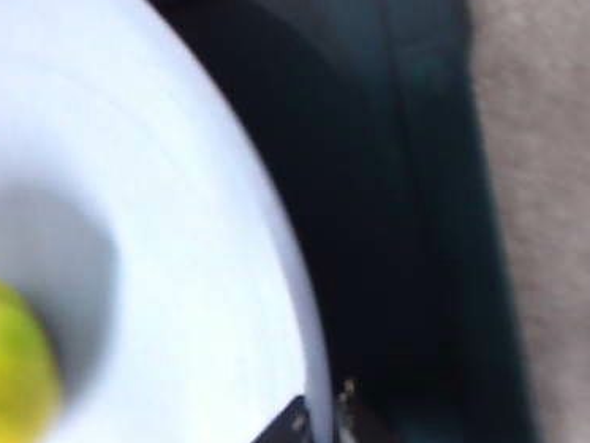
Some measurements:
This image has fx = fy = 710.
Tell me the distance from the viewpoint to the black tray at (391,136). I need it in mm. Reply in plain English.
Approximately 130mm.

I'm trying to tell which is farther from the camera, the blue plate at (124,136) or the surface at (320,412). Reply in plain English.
The blue plate at (124,136) is the more distant one.

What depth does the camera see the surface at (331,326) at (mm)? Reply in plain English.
The depth is 139mm.

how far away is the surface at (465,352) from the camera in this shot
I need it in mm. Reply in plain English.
126mm or so.

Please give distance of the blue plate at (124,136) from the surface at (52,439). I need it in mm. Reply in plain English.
~77mm

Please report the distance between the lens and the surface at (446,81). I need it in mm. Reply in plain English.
Its depth is about 123mm.

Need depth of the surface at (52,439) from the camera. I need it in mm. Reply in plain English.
Around 172mm.

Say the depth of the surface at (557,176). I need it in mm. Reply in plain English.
It's 121mm away.

